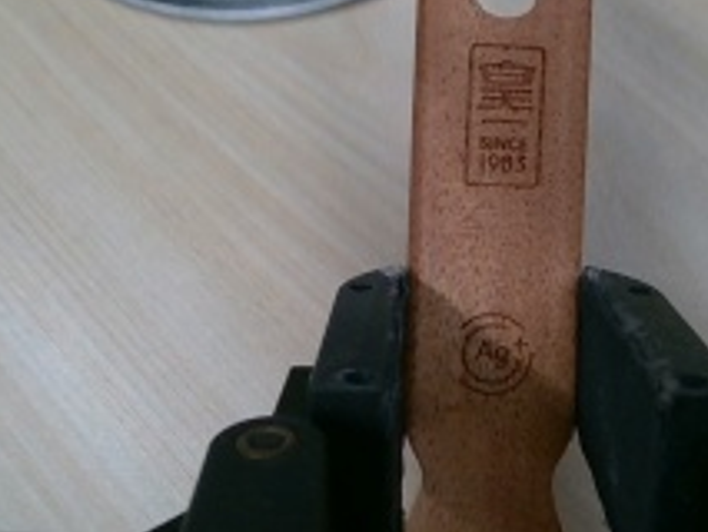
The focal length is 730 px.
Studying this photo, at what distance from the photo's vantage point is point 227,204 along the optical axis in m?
0.156

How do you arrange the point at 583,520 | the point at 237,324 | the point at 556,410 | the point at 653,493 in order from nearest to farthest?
1. the point at 653,493
2. the point at 556,410
3. the point at 583,520
4. the point at 237,324

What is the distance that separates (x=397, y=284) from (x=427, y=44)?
0.032 meters

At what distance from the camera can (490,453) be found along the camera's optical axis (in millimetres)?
94

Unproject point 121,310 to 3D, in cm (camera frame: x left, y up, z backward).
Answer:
(4.8, -0.9, -15.5)

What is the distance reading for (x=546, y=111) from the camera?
9.3 cm

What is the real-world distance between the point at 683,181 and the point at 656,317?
69 mm

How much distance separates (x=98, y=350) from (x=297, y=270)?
44 millimetres

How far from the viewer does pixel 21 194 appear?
0.541ft

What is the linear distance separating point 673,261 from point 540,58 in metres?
0.064

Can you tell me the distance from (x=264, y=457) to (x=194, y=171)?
0.101 meters

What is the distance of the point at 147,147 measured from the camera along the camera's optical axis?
0.531 feet

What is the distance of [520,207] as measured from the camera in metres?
0.094

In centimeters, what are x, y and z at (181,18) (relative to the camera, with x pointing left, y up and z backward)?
(3.8, 5.6, -16.7)

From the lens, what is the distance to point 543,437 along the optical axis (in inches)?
3.67

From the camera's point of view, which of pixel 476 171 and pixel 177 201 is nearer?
pixel 476 171

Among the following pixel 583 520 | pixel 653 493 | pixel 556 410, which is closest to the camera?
pixel 653 493

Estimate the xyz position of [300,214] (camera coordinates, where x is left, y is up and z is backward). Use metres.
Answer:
(0.011, 0.011, -0.152)

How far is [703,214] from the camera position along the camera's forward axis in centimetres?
13.7

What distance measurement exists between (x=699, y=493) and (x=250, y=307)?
99 mm

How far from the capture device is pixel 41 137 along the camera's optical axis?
16.7 cm

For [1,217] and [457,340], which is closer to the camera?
[457,340]

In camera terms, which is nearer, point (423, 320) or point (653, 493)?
point (653, 493)
